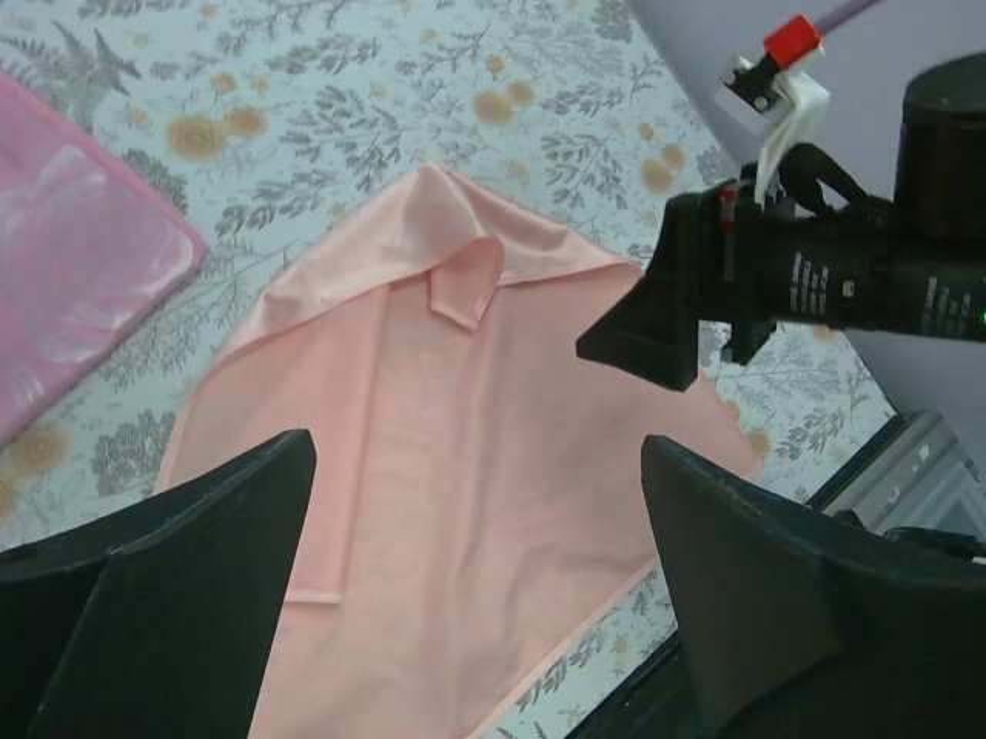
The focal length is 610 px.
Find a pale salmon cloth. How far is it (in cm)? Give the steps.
Location: (478, 527)
Opposite edges: (255, 305), (575, 638)
Size in pixels = √((575 − 255)² + (638 − 305)²) = 462 px
Real size ≈ 34.0 cm
Depth = focal length × real size / size in pixels = 610 × 34.0 / 462 = 44.9 cm
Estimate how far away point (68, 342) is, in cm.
37.1
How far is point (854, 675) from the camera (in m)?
0.07
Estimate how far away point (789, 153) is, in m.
0.29
